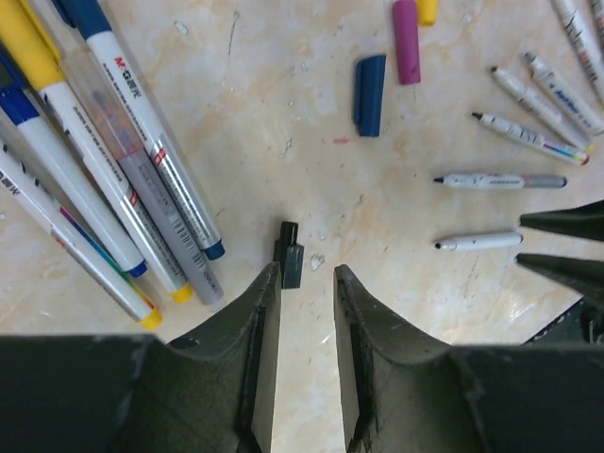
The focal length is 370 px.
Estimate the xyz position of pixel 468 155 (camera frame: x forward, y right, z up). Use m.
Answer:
(0.242, 0.107, 0.047)

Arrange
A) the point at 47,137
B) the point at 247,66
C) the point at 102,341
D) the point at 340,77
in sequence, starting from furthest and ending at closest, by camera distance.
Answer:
the point at 340,77 → the point at 247,66 → the point at 47,137 → the point at 102,341

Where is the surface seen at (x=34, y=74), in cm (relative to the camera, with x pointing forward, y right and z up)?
(12.7, -9.5, 5.3)

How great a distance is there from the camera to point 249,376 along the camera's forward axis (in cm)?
6.6

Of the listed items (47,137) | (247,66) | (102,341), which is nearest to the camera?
(102,341)

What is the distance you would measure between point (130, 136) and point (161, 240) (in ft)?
0.146

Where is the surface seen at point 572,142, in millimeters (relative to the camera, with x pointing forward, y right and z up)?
(280, 204, 65)

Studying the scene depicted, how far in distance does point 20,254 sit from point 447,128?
230mm

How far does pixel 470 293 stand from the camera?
27.2 cm

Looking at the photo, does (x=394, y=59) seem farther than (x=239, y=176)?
Yes

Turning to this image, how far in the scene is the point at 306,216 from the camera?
0.649 ft

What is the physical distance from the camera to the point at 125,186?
14.7 cm

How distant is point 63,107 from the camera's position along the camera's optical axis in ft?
0.433

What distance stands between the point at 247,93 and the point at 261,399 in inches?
5.33

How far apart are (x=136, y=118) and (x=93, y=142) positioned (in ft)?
0.060

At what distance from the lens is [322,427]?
0.234 metres

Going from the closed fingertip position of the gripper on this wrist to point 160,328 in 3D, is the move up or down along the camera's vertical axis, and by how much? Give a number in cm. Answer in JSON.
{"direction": "down", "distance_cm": 2.9}

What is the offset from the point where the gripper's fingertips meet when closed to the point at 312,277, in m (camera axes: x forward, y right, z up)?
(0.058, 0.002, -0.009)

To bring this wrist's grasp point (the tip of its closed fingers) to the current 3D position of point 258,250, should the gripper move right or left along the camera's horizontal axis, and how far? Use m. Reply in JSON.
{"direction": "left", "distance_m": 0.026}

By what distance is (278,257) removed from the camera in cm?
18.6

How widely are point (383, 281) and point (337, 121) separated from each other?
0.103m

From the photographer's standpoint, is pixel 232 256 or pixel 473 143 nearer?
pixel 232 256

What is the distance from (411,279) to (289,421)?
116 mm

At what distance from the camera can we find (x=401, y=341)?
0.075m

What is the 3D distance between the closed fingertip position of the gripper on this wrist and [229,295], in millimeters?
58

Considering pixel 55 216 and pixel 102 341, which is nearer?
pixel 102 341

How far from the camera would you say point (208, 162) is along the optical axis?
0.169 m
